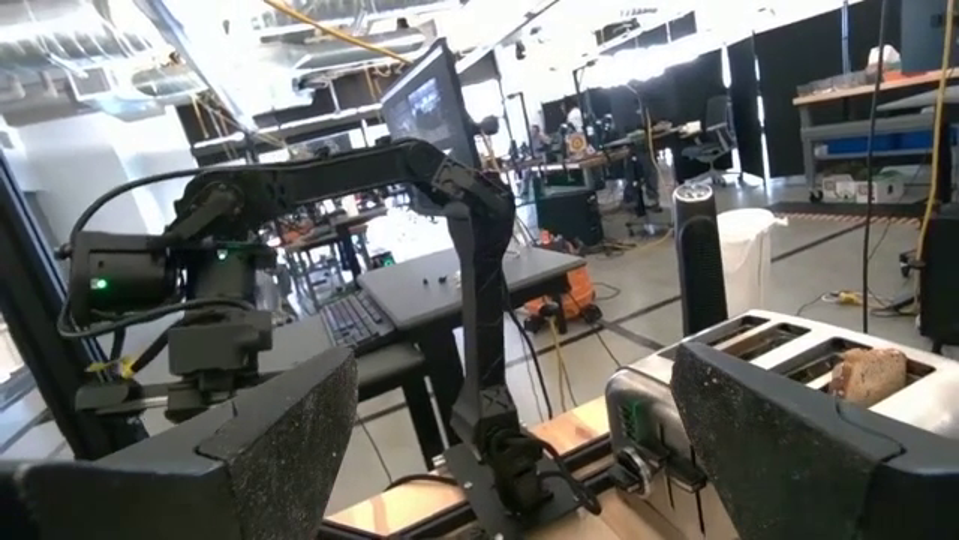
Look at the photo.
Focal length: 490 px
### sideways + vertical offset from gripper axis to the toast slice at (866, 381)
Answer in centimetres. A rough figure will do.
right 32 centimetres / down 17 centimetres

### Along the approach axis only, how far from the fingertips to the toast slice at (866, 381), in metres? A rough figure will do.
~0.26 metres

